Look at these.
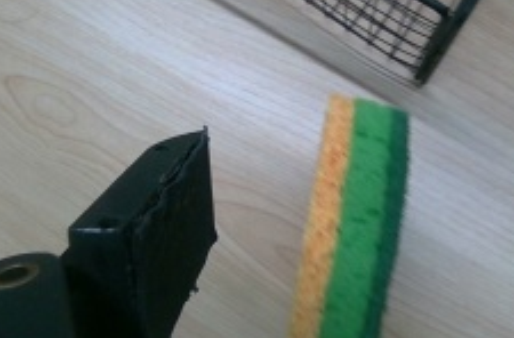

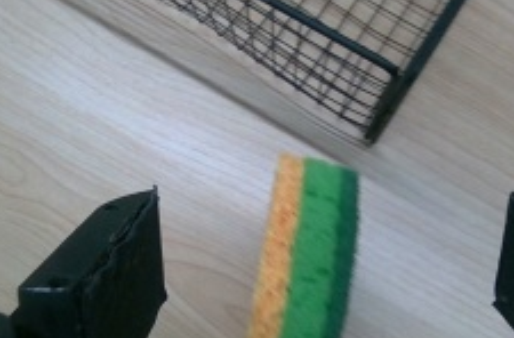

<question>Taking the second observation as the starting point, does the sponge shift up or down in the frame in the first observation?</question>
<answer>up</answer>
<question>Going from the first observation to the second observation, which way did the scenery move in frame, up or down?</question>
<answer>down</answer>
